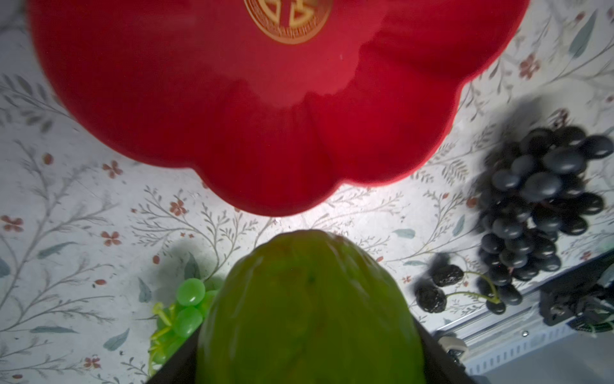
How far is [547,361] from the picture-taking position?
0.339 meters

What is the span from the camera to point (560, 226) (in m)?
0.179

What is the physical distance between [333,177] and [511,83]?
0.183 meters

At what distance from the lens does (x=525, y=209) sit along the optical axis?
18.2 centimetres

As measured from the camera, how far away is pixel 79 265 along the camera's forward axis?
0.176m

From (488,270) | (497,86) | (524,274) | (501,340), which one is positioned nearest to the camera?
(497,86)

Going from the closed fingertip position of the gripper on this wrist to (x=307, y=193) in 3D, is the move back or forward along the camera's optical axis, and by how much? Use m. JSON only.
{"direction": "forward", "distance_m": 0.044}

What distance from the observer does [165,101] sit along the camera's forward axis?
0.420 feet

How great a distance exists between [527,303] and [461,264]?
145 millimetres

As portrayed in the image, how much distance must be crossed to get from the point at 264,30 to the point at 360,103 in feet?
0.263

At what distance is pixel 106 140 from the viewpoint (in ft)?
0.352

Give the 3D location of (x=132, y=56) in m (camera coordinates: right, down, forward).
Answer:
(-0.095, -0.069, 0.117)

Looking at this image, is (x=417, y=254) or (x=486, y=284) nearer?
(x=417, y=254)

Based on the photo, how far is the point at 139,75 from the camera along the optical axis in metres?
0.120

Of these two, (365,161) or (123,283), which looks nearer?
(365,161)

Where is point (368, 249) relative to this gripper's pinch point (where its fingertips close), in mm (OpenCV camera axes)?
(63, 3, 123)

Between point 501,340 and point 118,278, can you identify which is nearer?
point 118,278

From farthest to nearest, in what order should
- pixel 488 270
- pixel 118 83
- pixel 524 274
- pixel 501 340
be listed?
pixel 501 340 > pixel 488 270 > pixel 524 274 > pixel 118 83

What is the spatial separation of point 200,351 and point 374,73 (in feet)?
0.571

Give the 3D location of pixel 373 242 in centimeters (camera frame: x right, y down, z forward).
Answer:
(6.6, 4.7, 21.5)

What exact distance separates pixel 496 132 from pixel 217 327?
0.841 feet

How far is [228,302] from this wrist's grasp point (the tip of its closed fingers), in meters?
0.043

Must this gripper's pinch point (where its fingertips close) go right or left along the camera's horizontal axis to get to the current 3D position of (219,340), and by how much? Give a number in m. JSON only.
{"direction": "left", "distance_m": 0.023}

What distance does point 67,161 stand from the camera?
151mm

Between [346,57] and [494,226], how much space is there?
18.5cm

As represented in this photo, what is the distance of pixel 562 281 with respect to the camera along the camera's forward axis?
276mm

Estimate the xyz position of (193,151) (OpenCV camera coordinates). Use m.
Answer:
(-0.064, -0.022, 0.122)
